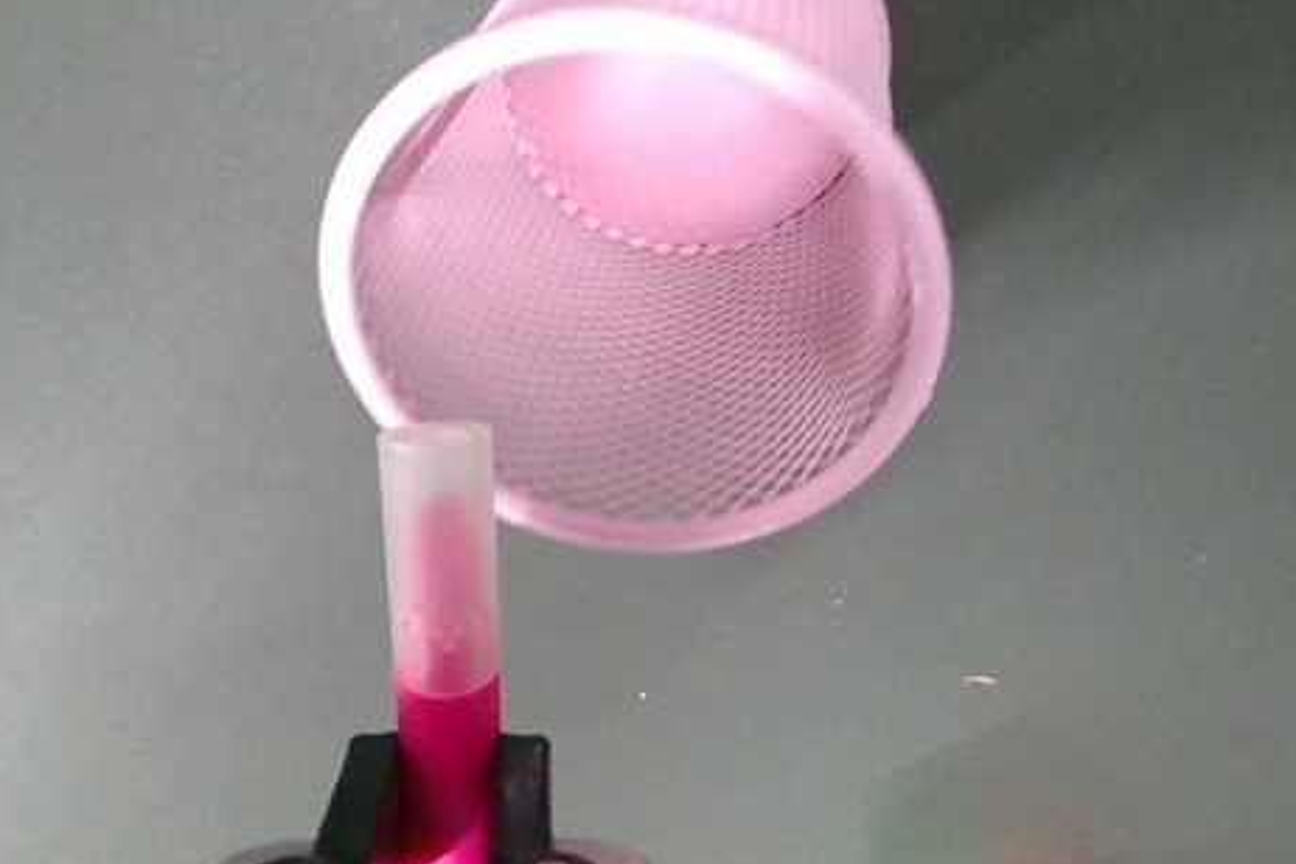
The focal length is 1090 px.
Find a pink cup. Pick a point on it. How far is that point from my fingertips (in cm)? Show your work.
Where the fingertips would meet: at (450, 846), depth ≈ 16.4 cm
Pink cup: at (632, 234), depth ≈ 24.8 cm
Ahead = object depth − fingertip depth = 24.8 − 16.4 = 8.4 cm
Right of the fingertips ≈ 3.6 cm
Down from the fingertips ≈ -10.8 cm
Total distance = √(ahead² + right² + down²) = √(8.4² + 3.6² + (-10.8)²) = 14.1 cm
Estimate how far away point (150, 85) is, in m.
0.26
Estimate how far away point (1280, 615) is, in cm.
28.1
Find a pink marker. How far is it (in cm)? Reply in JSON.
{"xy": [433, 464], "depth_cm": 14.0}
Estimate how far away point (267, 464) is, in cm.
33.2
